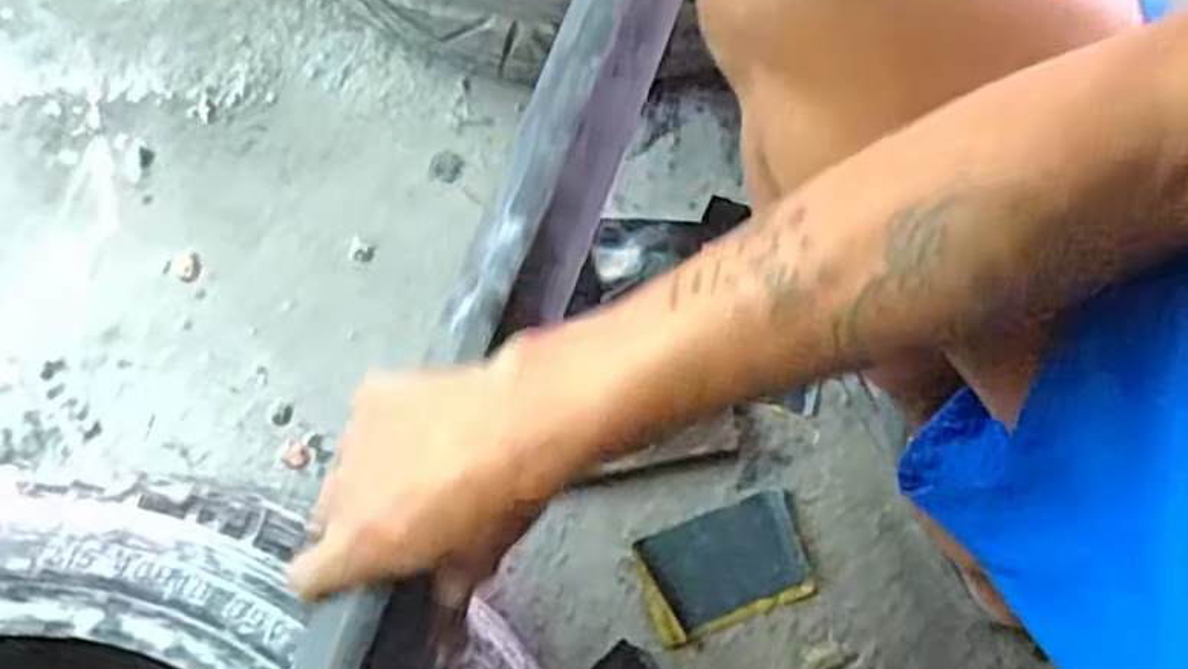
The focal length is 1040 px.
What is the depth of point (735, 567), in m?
0.716
